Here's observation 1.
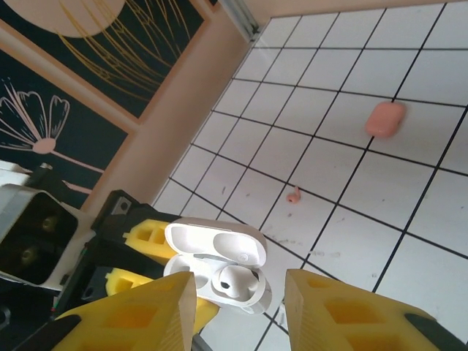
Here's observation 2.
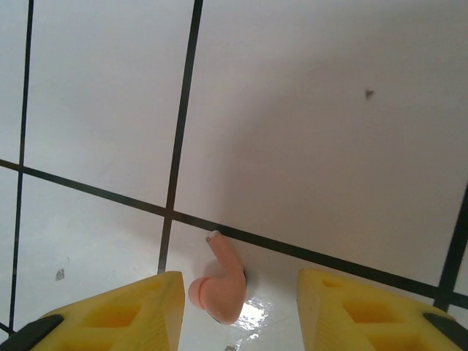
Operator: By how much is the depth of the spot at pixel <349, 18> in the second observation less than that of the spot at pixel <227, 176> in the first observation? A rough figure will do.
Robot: 51cm
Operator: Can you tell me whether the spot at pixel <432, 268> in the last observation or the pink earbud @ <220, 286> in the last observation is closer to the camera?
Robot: The spot at pixel <432, 268> in the last observation
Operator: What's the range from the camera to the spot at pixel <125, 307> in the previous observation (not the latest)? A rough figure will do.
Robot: About 7cm
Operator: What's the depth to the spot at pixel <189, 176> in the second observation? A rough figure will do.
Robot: About 12cm
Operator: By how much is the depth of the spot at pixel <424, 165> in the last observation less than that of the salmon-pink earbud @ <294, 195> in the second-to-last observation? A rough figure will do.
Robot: 40cm
